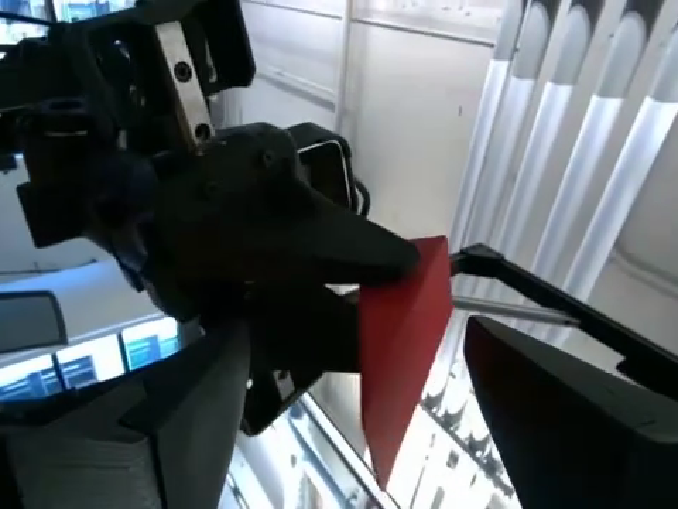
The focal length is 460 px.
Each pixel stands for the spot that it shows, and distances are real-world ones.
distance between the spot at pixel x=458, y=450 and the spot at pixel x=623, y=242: 1.35 m
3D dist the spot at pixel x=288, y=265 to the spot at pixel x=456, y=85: 2.24 m
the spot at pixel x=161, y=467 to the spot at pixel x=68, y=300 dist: 4.35 m
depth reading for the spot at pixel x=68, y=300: 3.75 m
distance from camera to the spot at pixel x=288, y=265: 0.13 m
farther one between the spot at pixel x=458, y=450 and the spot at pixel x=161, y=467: the spot at pixel x=458, y=450
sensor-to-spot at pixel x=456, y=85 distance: 2.16 m
